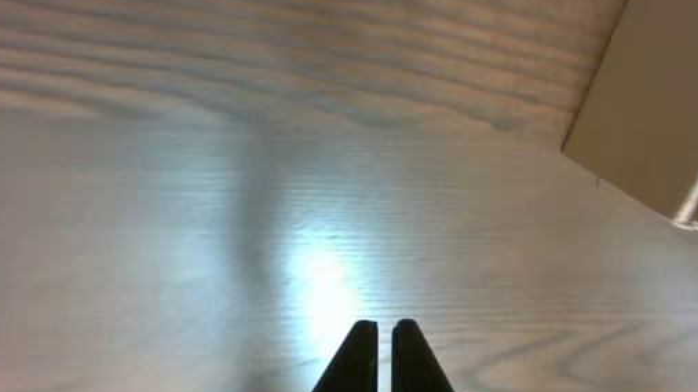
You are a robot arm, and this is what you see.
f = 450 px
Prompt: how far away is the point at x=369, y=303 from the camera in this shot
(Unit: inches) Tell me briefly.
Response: About 12.8 in.

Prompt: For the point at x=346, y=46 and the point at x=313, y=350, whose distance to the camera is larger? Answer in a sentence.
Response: That's the point at x=313, y=350.

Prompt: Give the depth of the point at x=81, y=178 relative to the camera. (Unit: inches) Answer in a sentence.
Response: It's 9.9 in away.

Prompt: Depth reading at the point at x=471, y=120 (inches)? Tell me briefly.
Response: 10.9 in, roughly.

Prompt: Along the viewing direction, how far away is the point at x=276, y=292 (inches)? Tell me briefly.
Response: Approximately 12.1 in.

